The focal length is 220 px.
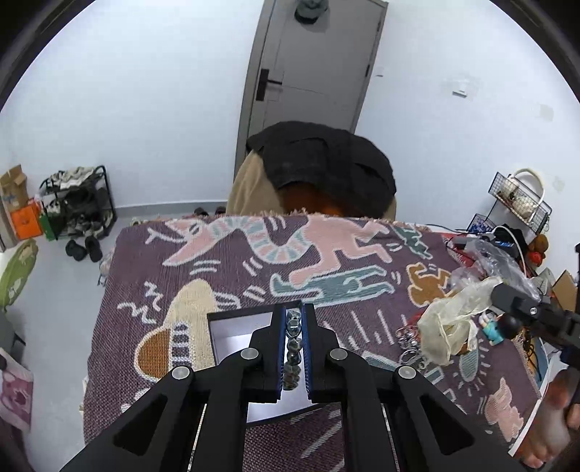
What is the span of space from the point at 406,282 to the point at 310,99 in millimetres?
1460

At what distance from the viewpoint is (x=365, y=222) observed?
1.565ft

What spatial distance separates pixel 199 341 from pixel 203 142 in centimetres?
146.8

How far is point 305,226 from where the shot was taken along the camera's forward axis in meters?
0.423

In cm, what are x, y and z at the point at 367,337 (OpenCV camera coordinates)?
(10.6, 11.9, 28.7)

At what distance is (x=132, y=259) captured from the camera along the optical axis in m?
0.293

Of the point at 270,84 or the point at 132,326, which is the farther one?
the point at 270,84

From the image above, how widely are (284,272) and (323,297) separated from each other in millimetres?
73

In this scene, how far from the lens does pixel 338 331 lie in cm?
28.7

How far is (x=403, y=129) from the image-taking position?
108.3 centimetres

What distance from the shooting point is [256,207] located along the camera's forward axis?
568 millimetres

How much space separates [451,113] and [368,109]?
2.451 feet

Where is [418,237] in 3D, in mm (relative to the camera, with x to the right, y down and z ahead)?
(328, -40, 514)

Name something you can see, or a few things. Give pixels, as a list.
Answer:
- grey-green stone bead bracelet [293,349]

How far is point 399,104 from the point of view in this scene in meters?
1.059

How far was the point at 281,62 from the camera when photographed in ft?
3.481

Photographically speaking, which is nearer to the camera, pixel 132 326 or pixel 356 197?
pixel 132 326

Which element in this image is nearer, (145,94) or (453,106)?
(453,106)
